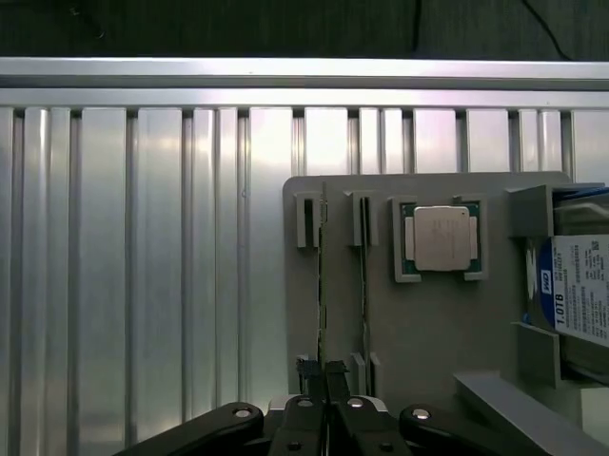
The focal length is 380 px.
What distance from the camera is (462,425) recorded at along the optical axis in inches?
3.72

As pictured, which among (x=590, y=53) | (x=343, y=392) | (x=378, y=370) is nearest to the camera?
(x=343, y=392)

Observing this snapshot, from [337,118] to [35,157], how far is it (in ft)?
0.71

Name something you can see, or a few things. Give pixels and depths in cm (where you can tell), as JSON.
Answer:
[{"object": "thin green circuit-board ram", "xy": [321, 275]}, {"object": "grey plastic holder tray", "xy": [427, 332], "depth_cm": 25.8}]

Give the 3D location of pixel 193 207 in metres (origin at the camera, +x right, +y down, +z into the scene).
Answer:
(-0.079, -0.018, 0.267)

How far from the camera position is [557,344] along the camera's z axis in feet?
0.73

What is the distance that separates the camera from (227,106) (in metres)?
0.27

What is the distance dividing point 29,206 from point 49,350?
102 millimetres

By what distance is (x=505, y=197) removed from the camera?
0.26m

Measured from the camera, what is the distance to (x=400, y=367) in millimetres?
257

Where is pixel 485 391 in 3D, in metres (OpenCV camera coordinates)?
(0.115, 0.101, 0.234)

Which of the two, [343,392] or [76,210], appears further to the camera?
[76,210]

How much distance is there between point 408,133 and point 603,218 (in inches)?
5.19

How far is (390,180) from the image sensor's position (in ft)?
0.86

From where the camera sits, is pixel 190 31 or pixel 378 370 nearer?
pixel 378 370

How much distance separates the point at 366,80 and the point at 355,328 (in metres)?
0.18

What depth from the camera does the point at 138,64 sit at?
26.7 centimetres

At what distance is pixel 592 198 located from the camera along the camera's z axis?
20.0cm
